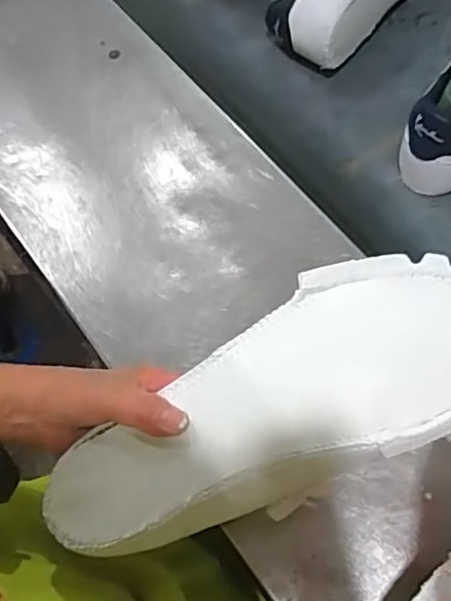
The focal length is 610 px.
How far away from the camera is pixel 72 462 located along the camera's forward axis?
37.8 centimetres

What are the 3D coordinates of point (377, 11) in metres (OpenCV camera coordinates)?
(0.170, -0.319, 0.684)

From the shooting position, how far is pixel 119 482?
366 mm

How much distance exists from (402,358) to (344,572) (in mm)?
187

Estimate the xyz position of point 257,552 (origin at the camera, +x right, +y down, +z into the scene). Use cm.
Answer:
(2.4, 18.7, 44.3)

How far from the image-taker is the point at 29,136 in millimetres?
640

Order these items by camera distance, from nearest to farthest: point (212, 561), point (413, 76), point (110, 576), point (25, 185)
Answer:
1. point (110, 576)
2. point (212, 561)
3. point (25, 185)
4. point (413, 76)

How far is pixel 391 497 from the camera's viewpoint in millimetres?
449

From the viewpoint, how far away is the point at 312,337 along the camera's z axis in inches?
13.91

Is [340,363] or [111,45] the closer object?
[340,363]

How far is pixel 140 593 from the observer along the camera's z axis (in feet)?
1.35

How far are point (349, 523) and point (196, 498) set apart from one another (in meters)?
0.15

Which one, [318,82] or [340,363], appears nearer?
[340,363]

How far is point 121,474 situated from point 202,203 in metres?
0.30

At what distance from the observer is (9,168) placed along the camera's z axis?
616mm

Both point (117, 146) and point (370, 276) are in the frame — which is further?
point (117, 146)

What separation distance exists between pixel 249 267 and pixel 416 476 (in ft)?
0.74

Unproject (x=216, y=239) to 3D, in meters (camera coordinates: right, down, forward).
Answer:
(-0.008, -0.056, 0.568)

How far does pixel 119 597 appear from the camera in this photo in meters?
0.41

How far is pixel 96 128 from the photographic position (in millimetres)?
637

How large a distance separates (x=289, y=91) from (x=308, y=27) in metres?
0.07

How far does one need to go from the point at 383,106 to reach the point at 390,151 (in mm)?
65

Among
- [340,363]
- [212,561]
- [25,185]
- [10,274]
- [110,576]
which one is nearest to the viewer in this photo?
[340,363]
